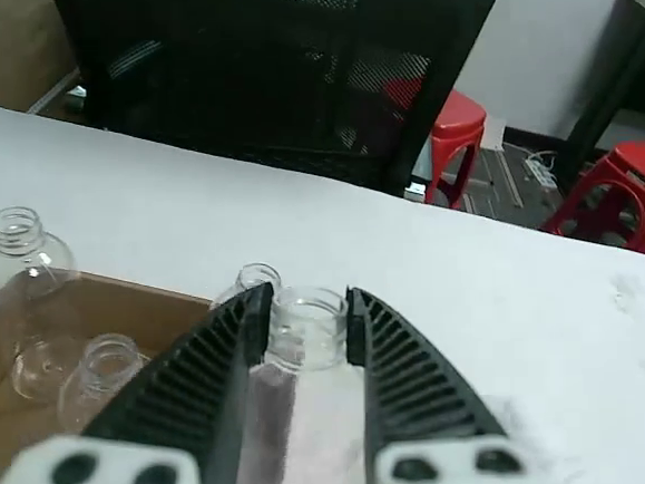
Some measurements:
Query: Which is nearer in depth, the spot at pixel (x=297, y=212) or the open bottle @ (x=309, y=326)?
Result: open bottle @ (x=309, y=326)
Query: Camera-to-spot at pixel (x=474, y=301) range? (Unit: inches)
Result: 16.3
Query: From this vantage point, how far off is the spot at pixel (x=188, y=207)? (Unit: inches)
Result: 17.0
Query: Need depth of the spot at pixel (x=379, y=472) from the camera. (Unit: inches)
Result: 2.9
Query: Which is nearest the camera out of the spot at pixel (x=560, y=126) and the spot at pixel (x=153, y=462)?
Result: spot at pixel (x=153, y=462)
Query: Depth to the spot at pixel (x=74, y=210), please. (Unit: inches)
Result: 15.8
